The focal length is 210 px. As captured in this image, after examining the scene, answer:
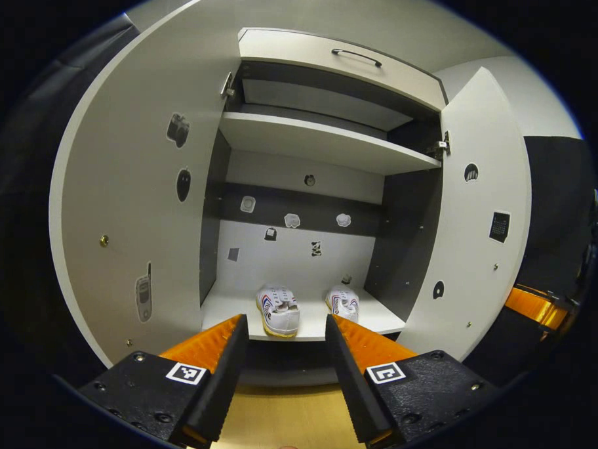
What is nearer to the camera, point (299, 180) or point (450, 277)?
point (450, 277)

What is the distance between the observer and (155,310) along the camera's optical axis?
146 mm

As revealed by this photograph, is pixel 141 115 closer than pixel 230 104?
Yes

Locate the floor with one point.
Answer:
(287, 422)

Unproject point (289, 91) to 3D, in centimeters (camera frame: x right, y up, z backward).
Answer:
(-1.8, 38.5, -43.6)

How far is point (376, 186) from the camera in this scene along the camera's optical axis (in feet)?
2.147

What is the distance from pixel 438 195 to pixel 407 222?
0.134 metres

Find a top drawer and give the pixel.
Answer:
[337, 57]

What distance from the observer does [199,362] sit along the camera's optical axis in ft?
0.246

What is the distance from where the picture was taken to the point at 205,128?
229mm

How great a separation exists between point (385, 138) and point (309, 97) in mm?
320

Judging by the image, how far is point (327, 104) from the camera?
1.597 ft

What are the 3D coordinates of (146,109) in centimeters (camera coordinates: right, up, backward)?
(-10.2, 9.0, -9.3)

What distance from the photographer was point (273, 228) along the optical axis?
23.29 inches

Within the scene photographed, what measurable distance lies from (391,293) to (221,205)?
550mm

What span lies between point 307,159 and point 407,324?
0.570 meters

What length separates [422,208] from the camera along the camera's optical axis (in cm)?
44.9

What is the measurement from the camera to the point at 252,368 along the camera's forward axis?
1.305 ft

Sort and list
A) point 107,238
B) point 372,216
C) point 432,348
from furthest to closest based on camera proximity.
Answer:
point 372,216
point 432,348
point 107,238
